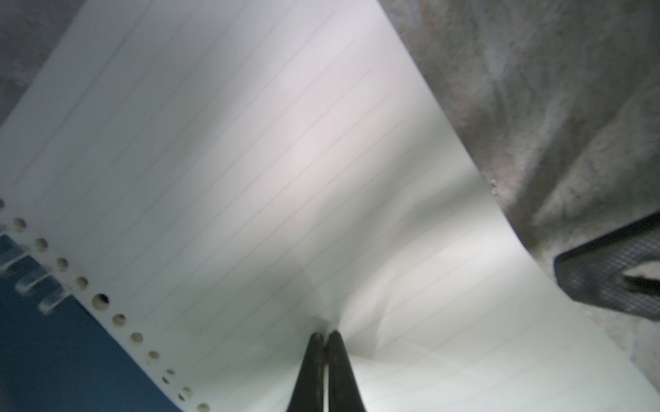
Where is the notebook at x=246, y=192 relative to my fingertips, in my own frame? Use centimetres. 2.6 cm to the left, 5.8 cm up, 0.8 cm forward.
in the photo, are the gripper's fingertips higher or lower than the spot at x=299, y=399 Higher.
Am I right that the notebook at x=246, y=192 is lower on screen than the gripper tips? No.
